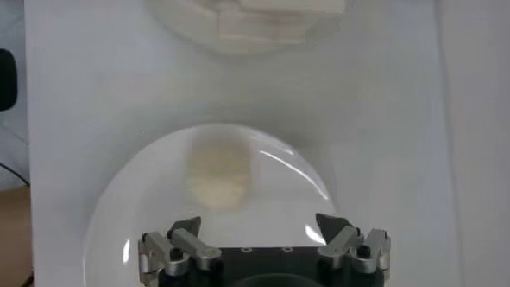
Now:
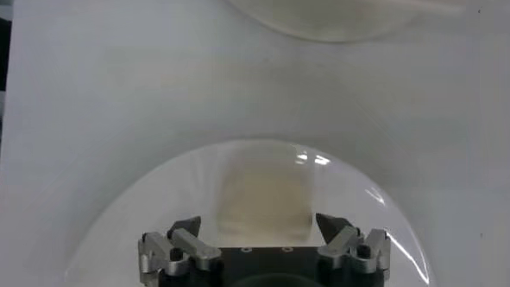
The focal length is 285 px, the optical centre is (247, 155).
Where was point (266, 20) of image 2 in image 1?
[205, 44]
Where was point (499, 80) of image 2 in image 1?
[368, 70]
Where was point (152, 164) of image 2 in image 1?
[137, 150]
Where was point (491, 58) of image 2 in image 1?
[362, 55]
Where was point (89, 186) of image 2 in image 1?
[95, 170]
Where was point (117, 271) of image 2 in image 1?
[123, 222]
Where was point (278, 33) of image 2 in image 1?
[214, 52]
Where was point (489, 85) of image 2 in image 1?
[362, 73]
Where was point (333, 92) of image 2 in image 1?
[257, 89]
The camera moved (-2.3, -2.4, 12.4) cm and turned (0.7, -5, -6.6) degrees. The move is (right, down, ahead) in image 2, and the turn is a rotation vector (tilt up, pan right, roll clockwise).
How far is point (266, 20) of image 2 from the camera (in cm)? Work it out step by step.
In image 1: (205, 44)
Lens distortion: small
With the camera's turn undone = (205, 44) rotated by (-0.7, 5, 6.6) degrees = (243, 46)
Parallax in y = 46 - 20 = 26 px
Pixels from centre = 46 - 155 = -109 px
Depth = (focal length · move down - pixels from centre · move ahead) / parallax = (285 · (-2.4) - (-109) · 12.4) / 26 = (-684 - (-1351.6)) / 26 = 667.6 / 26 = 25.7 cm
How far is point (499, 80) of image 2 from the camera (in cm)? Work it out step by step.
In image 1: (368, 70)
Lens distortion: small
With the camera's turn undone = (368, 70) rotated by (-0.7, 5, 6.6) degrees = (407, 87)
Parallax in x = 407 - 499 = -92 px
Pixels from centre = 407 - 247 = 160 px
Depth = (focal length · move right - pixels from centre · move ahead) / parallax = (285 · (-2.3) - 160 · 12.4) / (-92) = (-655.5 - 1984) / (-92) = -2639.5 / (-92) = 28.7 cm
